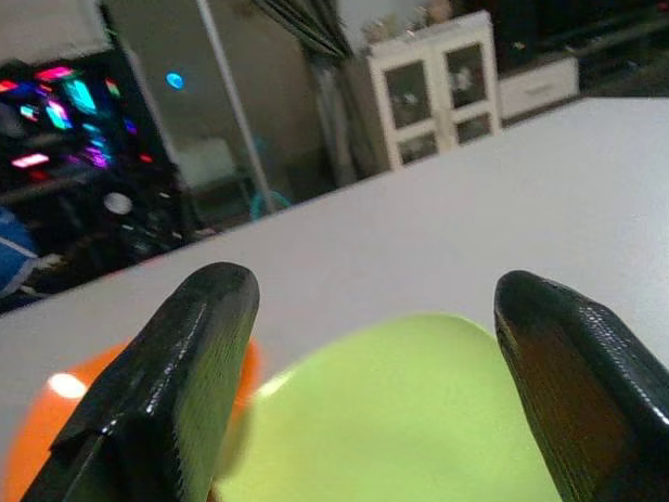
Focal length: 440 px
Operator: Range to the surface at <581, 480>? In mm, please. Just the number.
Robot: 68
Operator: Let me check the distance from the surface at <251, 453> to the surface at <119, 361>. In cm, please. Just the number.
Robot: 26.9
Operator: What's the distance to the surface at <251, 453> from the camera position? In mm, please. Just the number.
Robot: 304
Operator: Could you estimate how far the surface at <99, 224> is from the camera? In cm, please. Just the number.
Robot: 100.7
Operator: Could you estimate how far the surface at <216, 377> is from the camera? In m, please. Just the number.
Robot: 0.077
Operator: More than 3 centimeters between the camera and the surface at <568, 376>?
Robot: Yes
